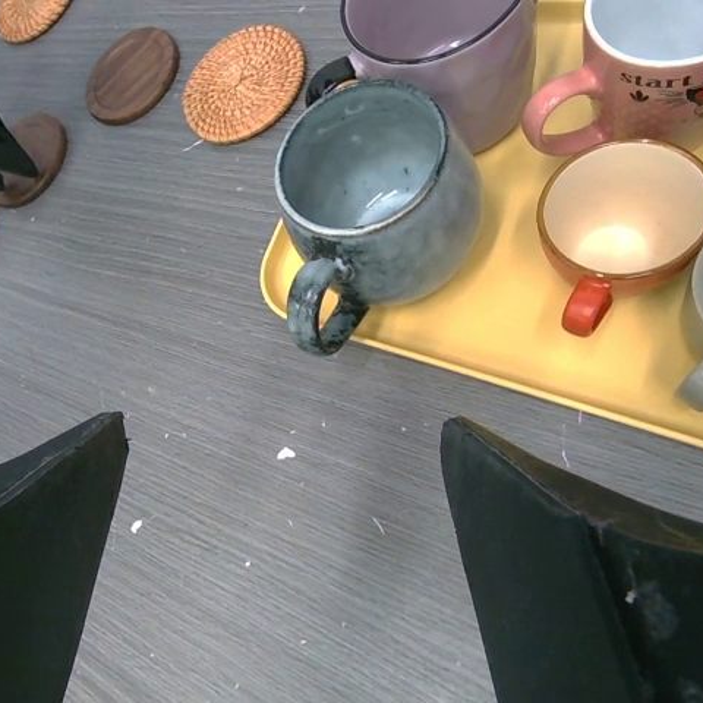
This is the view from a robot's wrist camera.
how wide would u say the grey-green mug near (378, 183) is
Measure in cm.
9.1 cm
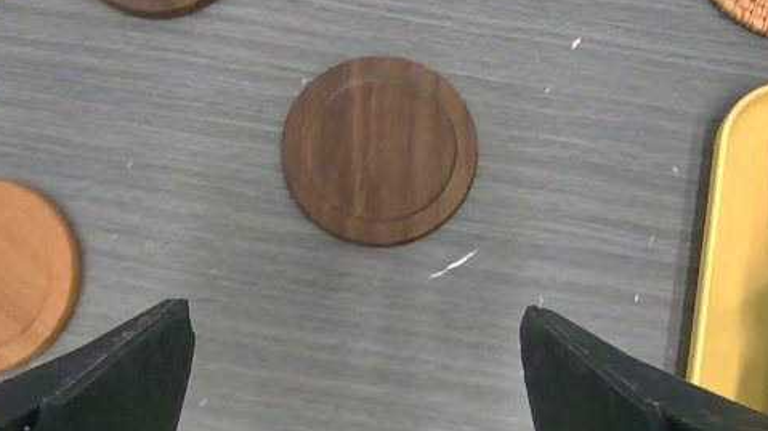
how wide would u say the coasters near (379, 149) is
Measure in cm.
9.0 cm
